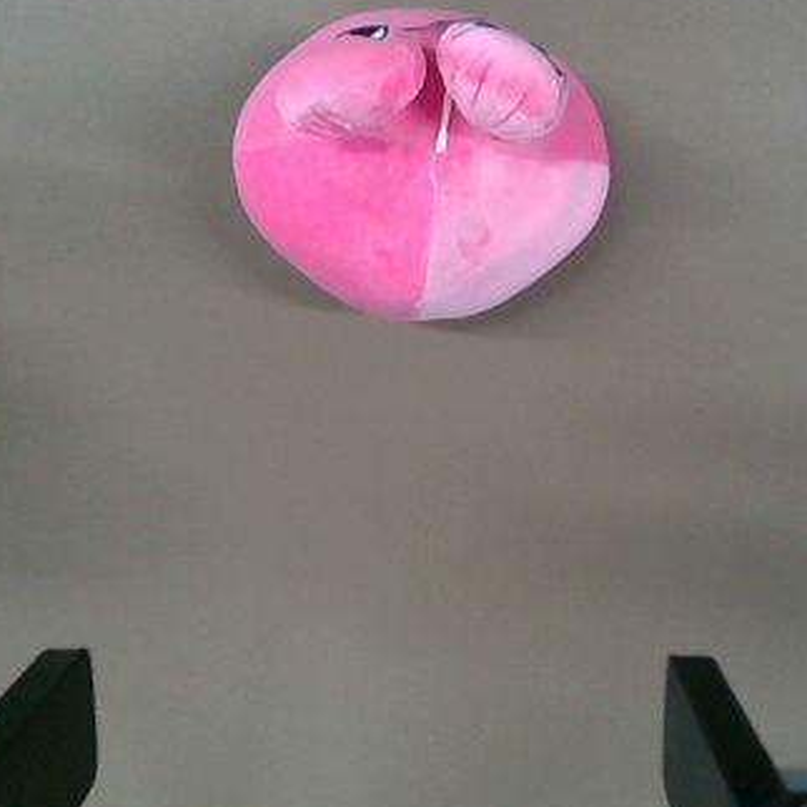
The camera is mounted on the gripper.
Describe the move, relative to the hand, that would put the fingertips at the toy. A rough figure will do.
right by 0 cm, then up by 10 cm, then forward by 26 cm
